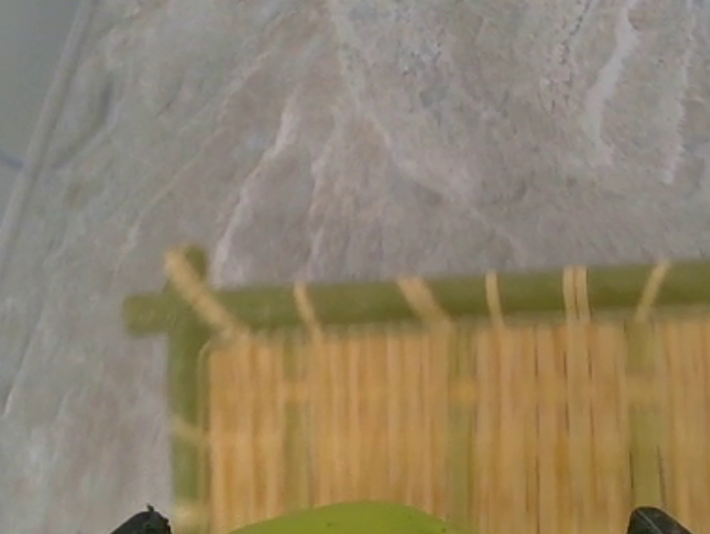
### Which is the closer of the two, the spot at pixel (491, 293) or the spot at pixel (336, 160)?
spot at pixel (491, 293)

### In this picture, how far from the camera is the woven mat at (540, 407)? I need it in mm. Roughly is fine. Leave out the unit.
136

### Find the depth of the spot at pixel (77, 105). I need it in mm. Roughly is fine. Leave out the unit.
231

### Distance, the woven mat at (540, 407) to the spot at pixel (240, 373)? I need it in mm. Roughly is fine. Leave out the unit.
62

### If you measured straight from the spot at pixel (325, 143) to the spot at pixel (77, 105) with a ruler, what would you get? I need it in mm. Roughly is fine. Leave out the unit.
92

